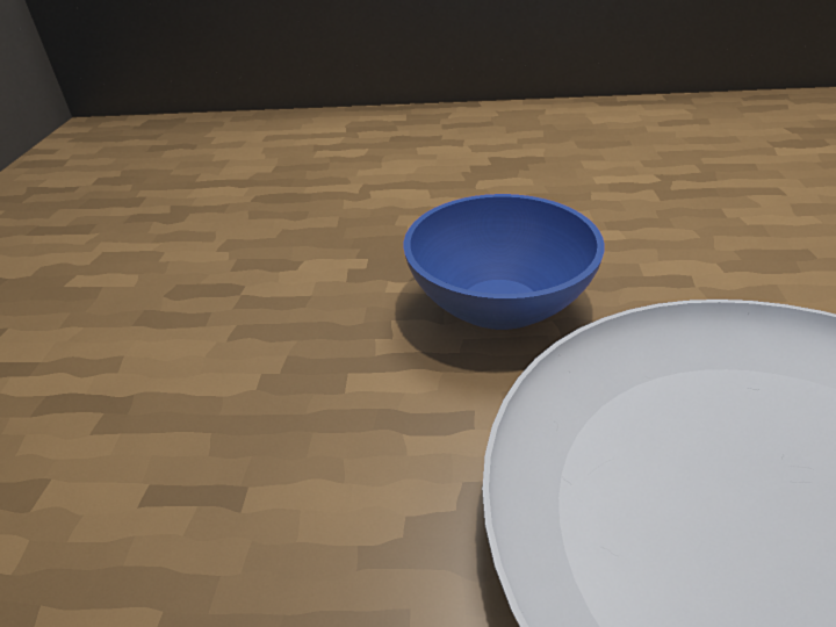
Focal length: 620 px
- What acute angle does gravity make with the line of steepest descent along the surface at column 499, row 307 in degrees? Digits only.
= 14
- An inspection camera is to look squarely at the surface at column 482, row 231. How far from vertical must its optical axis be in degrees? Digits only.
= 57
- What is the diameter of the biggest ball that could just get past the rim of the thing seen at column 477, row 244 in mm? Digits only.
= 102
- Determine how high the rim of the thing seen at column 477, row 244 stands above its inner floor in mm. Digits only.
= 43
